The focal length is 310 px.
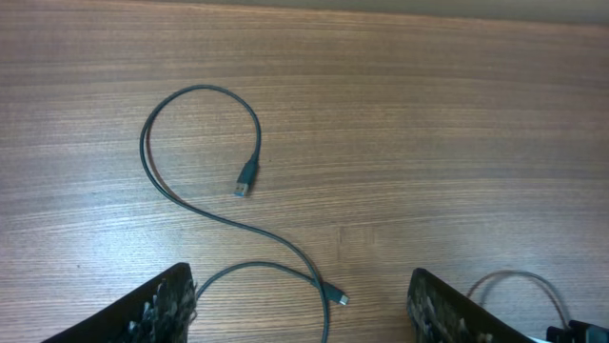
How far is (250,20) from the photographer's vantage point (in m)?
0.390

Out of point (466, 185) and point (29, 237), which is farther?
point (466, 185)

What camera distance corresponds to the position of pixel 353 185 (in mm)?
349

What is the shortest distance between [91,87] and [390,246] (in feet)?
1.243

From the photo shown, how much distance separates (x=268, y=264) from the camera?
0.315m

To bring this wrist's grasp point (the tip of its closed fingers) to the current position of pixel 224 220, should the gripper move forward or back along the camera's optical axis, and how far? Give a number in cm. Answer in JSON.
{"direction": "forward", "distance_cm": 22.7}

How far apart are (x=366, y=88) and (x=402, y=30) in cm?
10.5

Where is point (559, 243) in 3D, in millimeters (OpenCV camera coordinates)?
(298, 83, 357)

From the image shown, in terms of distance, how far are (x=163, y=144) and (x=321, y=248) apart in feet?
0.675

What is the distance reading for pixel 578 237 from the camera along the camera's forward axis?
0.361m

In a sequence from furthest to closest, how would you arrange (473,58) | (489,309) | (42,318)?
(473,58) → (489,309) → (42,318)

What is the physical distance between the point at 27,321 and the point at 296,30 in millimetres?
417

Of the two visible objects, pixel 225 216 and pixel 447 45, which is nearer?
pixel 225 216

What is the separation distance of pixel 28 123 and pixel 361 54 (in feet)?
1.275

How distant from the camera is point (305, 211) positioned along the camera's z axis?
33.6cm

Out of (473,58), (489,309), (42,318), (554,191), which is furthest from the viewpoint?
(473,58)

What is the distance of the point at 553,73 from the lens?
0.420 m

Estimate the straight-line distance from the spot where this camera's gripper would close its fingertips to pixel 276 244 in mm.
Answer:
234

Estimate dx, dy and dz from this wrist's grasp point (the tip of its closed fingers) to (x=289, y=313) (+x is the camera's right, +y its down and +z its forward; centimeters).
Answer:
(-1.4, 10.7, 21.2)

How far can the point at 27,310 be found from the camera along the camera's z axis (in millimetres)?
285

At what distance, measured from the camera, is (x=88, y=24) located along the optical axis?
36.6 cm

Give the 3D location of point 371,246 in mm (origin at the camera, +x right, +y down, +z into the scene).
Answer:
(72, 79, 333)

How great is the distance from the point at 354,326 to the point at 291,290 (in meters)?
0.073

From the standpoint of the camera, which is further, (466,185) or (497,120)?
(497,120)

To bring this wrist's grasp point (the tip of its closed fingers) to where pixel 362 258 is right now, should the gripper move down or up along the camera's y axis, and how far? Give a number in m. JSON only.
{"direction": "down", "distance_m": 0.058}

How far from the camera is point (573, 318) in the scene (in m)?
0.336

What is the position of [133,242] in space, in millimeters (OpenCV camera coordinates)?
(-172, 70, 309)
